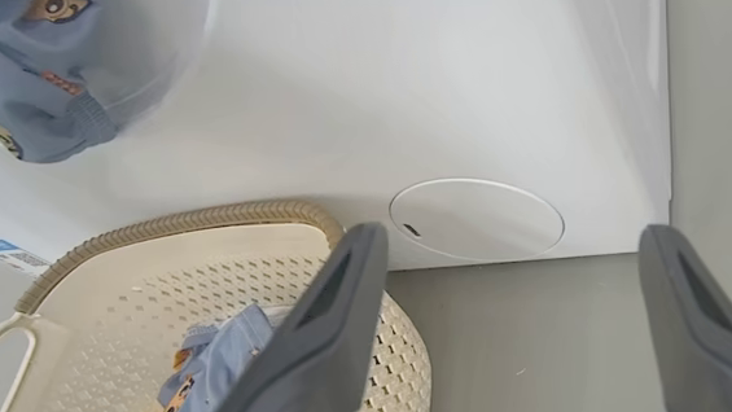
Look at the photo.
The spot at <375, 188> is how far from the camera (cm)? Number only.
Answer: 37.7
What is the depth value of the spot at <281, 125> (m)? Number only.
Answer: 0.339
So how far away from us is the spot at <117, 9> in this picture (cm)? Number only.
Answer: 31.5
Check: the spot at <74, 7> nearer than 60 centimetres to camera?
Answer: Yes
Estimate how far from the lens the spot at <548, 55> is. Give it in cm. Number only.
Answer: 24.9
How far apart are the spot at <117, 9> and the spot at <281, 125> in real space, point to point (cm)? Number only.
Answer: 9.2
